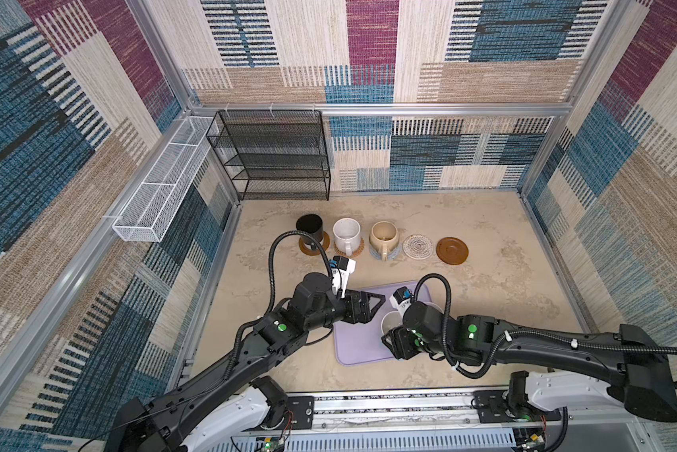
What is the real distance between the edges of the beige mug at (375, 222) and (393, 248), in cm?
10.8
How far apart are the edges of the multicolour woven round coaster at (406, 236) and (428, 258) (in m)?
0.107
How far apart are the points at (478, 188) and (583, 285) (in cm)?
51.1
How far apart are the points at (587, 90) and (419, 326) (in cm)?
88.2
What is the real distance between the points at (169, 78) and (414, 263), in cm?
92.1
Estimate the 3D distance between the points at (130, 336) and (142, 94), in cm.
60.0
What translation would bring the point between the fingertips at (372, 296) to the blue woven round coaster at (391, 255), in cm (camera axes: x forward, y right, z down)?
28.5, 7.0, -7.1
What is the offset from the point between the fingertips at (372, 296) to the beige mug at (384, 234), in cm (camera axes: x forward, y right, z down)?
28.5, 4.4, -14.1
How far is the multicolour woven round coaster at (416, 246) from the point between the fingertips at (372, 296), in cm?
35.6
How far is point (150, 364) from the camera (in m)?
0.783
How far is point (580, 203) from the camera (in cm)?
94.6
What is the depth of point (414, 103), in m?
0.968
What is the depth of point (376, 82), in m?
0.910
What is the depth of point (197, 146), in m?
0.823
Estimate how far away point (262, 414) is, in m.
0.622
